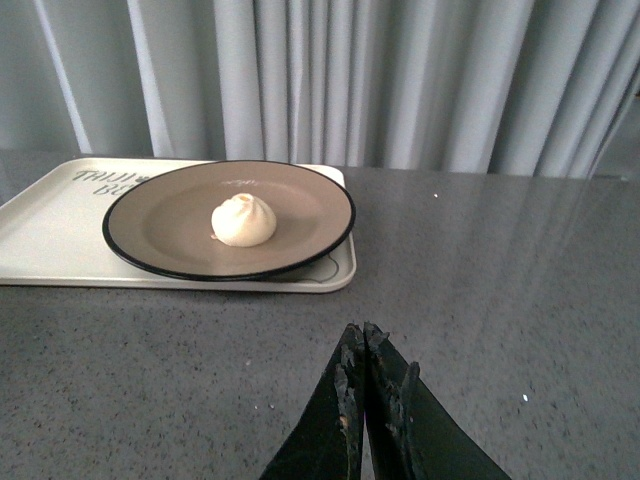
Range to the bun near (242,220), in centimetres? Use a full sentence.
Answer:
The bun near (242,220) lies at roughly 35.3 cm from the camera.
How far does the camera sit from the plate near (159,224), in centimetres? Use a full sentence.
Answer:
The camera sees the plate near (159,224) at a depth of 38.0 cm.
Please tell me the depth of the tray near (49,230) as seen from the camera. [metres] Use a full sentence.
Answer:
The estimated depth of the tray near (49,230) from the camera is 0.430 m.
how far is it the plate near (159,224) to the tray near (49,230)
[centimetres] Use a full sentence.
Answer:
The 3D distance between the plate near (159,224) and the tray near (49,230) comes to 15.0 cm.
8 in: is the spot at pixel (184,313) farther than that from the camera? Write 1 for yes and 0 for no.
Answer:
1
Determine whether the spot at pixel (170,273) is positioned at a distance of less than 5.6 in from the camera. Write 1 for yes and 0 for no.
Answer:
0
